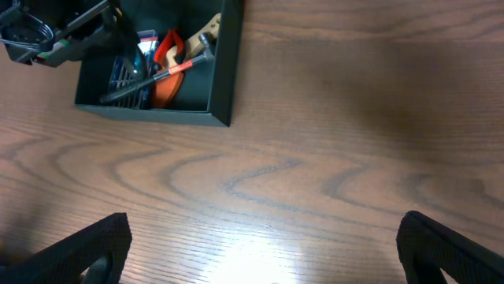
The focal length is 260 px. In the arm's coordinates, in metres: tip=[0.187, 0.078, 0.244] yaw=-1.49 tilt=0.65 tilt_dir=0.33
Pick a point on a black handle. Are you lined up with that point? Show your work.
Black handle: pixel (128, 90)
Spot straight below the gripper: (285, 205)
Error right in the picture: about -0.212 m
Error up in the picture: about 0.155 m
Picture right, in the arm's axes = (cos(yaw), sin(yaw)) = (cos(-1.49), sin(-1.49)) = (0.081, -0.997)
Picture up, in the arm's axes = (-sin(yaw), cos(yaw)) = (0.997, 0.081)
Move = error right * picture right + error up * picture up = -0.212 * (0.081, -0.997) + 0.155 * (0.997, 0.081) = (0.137, 0.224) m
Goal = tip + move = (0.187, 0.078) + (0.137, 0.224) = (0.324, 0.302) m
Length of the move = sqrt(0.137^2 + 0.224^2) = 0.263 m
Lined up (within 0.02 m)? 0.263 >= 0.02, so no
